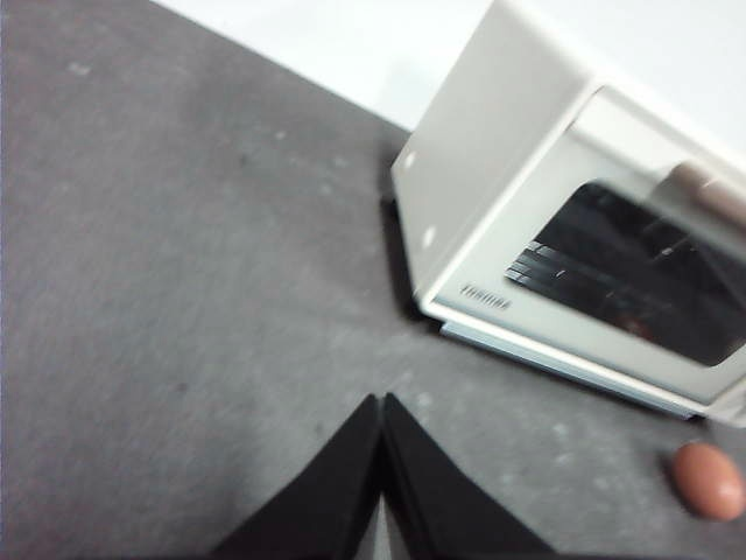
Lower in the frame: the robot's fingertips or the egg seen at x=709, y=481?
In the frame, the egg seen at x=709, y=481 appears lower than the robot's fingertips.
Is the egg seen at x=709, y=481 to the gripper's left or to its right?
The egg seen at x=709, y=481? right.
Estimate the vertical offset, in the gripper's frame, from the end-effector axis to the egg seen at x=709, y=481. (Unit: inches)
Go 8.3in down.
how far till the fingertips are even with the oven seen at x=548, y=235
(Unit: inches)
Estimated 8.9in.
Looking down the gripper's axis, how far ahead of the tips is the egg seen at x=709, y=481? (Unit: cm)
It's 21.7cm.
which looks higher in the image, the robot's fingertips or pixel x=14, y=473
In the image, the robot's fingertips appear higher than pixel x=14, y=473.
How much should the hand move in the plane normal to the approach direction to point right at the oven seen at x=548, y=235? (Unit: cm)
Move 10.6cm to the right and 2.1cm down.
